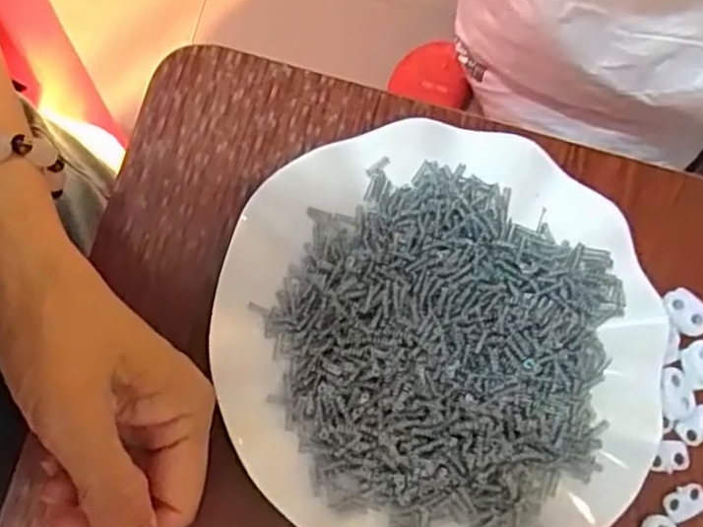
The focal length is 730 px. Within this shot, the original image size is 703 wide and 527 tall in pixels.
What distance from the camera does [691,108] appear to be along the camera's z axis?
0.686 meters

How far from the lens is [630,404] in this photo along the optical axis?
0.317 meters

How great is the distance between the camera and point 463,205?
12.88 inches

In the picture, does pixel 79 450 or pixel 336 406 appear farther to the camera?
pixel 336 406

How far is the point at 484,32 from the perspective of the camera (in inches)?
28.57

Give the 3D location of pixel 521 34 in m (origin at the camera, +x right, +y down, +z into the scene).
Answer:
(0.154, -0.210, 0.692)

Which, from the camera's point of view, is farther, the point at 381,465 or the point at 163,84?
the point at 163,84

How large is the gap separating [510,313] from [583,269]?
0.128 ft

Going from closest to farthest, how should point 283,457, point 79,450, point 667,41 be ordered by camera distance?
point 79,450
point 283,457
point 667,41

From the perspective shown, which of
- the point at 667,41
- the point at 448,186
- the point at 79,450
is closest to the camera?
the point at 79,450

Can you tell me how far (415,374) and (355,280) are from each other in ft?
0.154

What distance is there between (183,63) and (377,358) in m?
0.167

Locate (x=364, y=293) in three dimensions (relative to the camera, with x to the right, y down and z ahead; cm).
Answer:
(0.5, 1.3, 31.5)

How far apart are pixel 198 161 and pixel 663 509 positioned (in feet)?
0.837

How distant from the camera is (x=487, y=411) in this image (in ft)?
1.014

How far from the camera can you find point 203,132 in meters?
0.340

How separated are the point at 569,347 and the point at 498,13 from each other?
46.1 cm

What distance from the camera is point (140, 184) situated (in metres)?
0.329

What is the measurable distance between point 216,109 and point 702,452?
267 mm

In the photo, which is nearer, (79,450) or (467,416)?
(79,450)

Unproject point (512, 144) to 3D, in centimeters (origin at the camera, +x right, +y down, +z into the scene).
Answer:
(7.0, -5.2, 32.9)

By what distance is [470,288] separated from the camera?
321 millimetres

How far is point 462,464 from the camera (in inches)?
11.94
